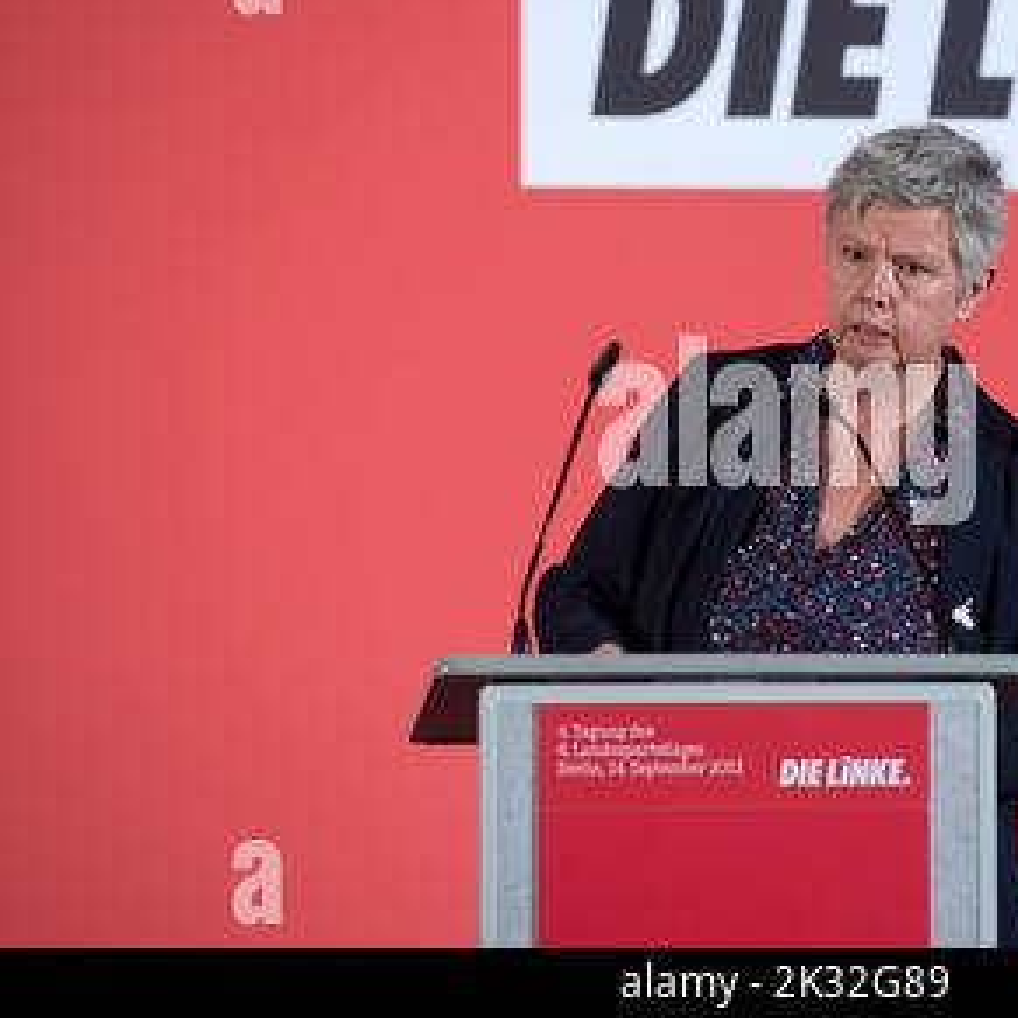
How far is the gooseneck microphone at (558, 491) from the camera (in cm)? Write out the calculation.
Opposite edges: (609, 342), (515, 653)
True size parallel to the image plane ≈ 31.5 cm
Size in pixels = √((609 - 515)² + (653 - 342)²) = 325 px
Focal length ≈ 5730 px
Depth = focal length × true size / size in pixels = 5730 × 31.5 / 325 = 555.4 cm
